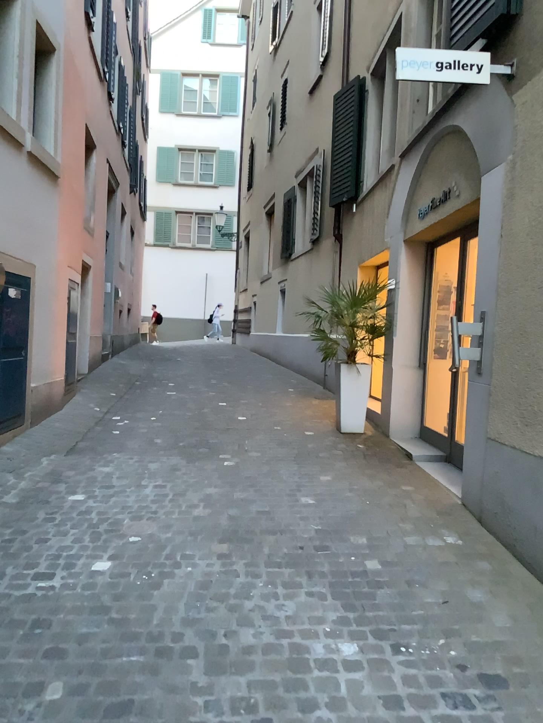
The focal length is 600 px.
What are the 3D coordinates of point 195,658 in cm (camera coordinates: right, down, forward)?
(-27, 111, 219)

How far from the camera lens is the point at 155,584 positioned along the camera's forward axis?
8.90ft

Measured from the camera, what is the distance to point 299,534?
336 centimetres

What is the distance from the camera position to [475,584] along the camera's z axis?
112 inches

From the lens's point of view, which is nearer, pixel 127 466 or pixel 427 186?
pixel 127 466

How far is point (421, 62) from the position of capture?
11.8ft

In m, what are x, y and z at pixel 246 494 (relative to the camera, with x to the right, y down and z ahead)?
(-0.16, 0.93, 3.97)

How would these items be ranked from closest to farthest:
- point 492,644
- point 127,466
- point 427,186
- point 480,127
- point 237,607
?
point 492,644 < point 237,607 < point 480,127 < point 127,466 < point 427,186

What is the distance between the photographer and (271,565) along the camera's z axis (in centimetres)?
296

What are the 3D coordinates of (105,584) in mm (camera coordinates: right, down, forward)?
(-740, 1033, 2689)

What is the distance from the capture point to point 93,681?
204cm

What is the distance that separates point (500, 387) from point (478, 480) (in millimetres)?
613

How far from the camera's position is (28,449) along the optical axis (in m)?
4.78

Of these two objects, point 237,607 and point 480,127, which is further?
point 480,127

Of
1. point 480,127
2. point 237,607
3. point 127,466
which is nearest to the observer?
point 237,607

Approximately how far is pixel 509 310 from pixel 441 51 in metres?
1.64

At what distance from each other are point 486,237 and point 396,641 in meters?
2.48

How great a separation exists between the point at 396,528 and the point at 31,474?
2502 millimetres

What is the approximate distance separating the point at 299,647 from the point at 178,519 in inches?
54.2

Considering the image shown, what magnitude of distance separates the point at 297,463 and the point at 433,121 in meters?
2.85

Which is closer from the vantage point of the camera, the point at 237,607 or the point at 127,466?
the point at 237,607

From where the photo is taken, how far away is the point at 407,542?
3.29 metres

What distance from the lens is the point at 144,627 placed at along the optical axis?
2371mm
